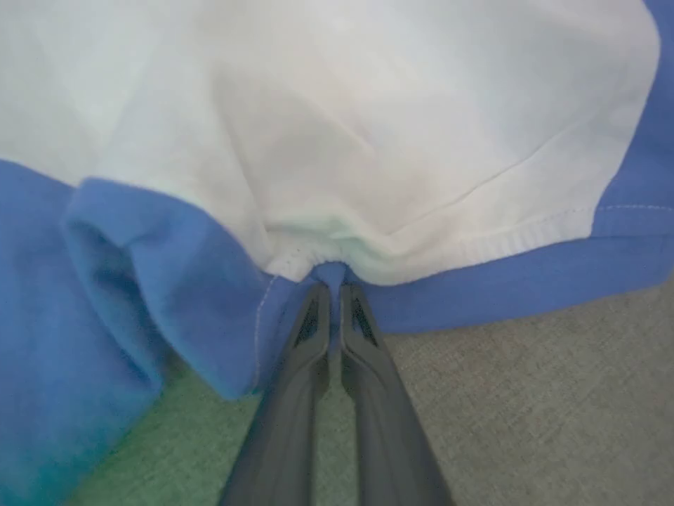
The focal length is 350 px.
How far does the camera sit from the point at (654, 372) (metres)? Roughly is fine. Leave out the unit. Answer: 0.12
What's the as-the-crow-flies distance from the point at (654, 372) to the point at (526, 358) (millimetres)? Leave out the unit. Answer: 55
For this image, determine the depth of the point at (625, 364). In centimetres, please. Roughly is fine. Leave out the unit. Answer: 12
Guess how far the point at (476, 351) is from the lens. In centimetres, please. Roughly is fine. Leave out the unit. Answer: 11
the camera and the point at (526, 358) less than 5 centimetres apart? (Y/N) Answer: N
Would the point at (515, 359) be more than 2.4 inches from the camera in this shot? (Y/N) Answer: Y
